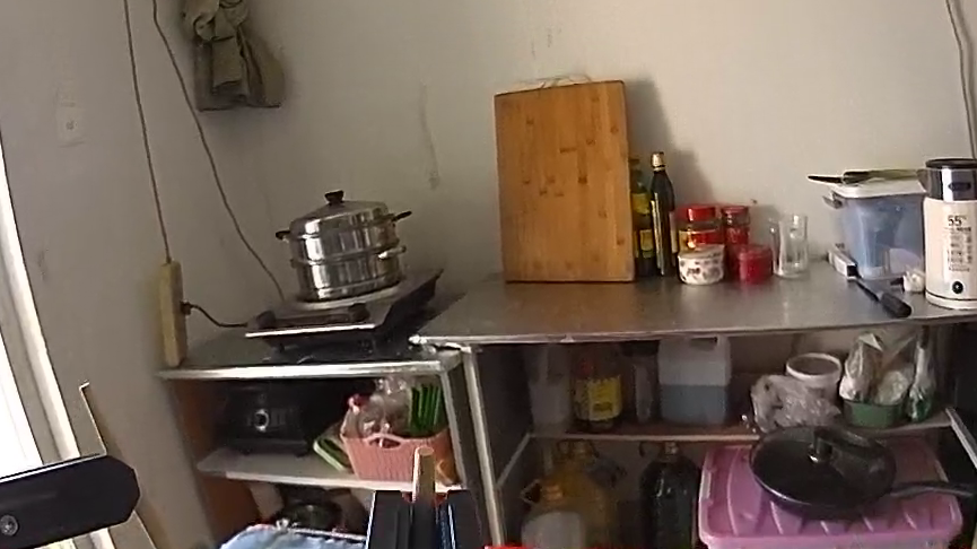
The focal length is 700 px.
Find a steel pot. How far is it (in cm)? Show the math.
Pixel: (348, 250)
Opposite edges: (291, 262), (396, 227)
Size in the image = √((396 − 291)² + (262 − 227)²) = 111 px
True size ≈ 23.9 cm
Depth = focal length × true size ÷ size in the image = 700 × 23.9 ÷ 111 = 150.7 cm
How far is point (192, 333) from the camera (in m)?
1.604
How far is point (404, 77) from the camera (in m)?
1.622
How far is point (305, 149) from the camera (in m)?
1.773
